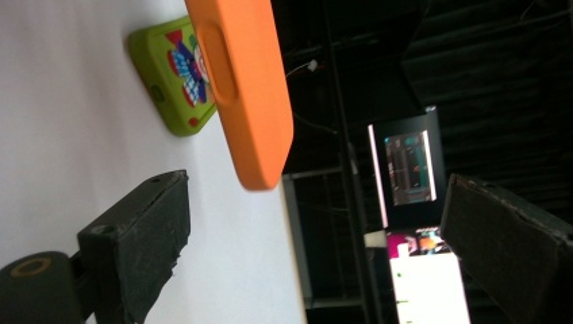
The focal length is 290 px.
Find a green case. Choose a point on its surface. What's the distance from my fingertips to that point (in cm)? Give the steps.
Where the fingertips would meet: at (309, 179), depth ≈ 11.2 cm
Green case: at (165, 56), depth ≈ 19.7 cm
Forward = object depth − fingertip depth = 19.7 − 11.2 = 8.5 cm
Right of the fingertips ≈ -9.0 cm
Down from the fingertips ≈ -7.8 cm
Distance = √(forward² + right² + down²) = √(8.5² + (-9.0)² + (-7.8)²) = 14.6 cm
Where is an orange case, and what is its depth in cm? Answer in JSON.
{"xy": [233, 23], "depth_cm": 9.2}
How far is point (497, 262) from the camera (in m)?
0.073
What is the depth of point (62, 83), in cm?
13.6
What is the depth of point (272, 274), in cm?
36.8
